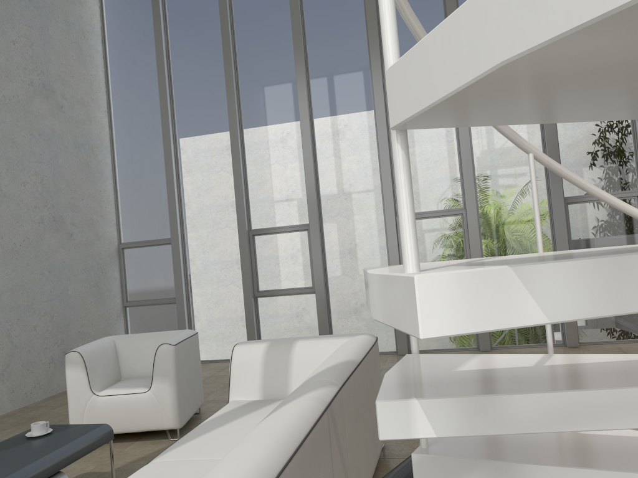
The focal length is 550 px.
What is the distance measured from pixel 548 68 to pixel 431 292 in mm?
213

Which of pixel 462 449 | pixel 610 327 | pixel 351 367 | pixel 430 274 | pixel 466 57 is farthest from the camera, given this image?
pixel 610 327

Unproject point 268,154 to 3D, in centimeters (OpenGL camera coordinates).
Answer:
(-62, 105, -687)

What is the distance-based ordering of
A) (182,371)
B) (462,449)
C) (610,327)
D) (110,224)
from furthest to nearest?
(110,224) → (610,327) → (182,371) → (462,449)

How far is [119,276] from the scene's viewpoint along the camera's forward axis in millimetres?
7258

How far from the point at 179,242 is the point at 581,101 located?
6.84 m

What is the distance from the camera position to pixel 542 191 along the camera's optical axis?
6145 millimetres

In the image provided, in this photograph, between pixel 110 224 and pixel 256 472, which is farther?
pixel 110 224

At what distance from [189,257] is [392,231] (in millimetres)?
2624

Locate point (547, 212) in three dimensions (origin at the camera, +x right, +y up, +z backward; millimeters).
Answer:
(2541, 294, -6133)

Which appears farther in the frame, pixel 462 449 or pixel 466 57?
pixel 462 449

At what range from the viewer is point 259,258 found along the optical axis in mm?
6886

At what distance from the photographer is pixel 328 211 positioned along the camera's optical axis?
22.0 feet

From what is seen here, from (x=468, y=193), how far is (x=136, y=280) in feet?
14.3

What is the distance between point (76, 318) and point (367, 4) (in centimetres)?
498

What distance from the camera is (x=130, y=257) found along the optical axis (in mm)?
7291

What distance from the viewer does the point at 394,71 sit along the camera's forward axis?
518mm

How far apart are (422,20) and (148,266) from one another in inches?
180

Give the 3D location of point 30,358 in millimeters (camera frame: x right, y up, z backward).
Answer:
(-2927, -1215, -5599)

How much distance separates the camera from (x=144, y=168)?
23.8ft

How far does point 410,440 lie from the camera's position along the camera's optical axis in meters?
3.52

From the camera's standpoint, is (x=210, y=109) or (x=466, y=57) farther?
(x=210, y=109)

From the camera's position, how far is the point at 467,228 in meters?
6.29
